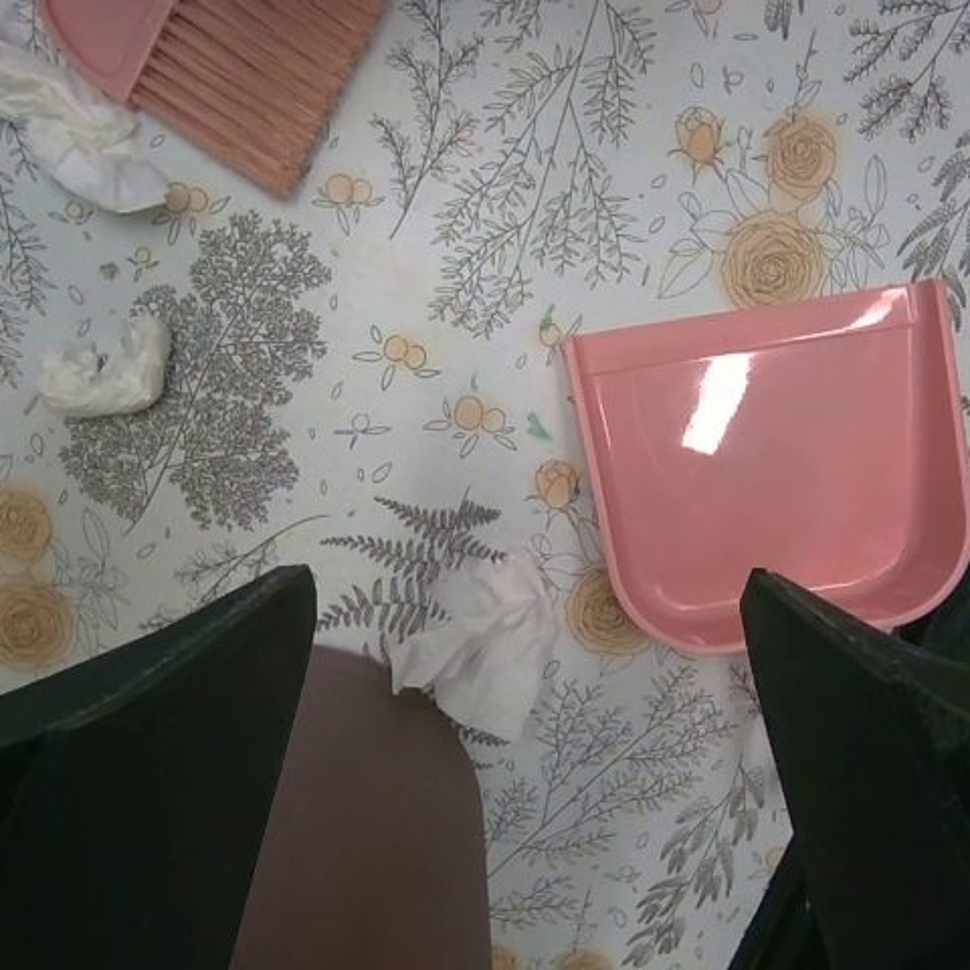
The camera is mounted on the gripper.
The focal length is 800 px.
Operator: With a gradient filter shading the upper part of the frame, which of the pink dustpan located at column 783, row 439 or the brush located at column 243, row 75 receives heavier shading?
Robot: The brush
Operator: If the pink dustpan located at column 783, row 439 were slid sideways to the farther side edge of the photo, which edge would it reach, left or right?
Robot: Left
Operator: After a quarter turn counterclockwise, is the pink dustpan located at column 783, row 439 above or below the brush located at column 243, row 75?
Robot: Above
